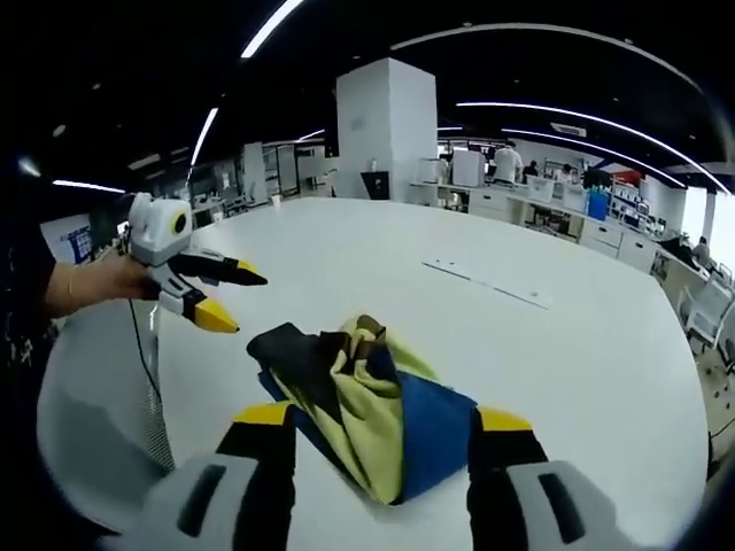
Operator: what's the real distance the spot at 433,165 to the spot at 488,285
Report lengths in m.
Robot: 2.299 m
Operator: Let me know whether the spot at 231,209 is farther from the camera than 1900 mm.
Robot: yes
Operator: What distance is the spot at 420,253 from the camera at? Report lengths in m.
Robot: 0.600 m
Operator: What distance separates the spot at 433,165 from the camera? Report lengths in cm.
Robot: 227.0 cm
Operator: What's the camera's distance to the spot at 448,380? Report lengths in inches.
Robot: 10.2 in
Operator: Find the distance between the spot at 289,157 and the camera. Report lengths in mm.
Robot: 5283 mm
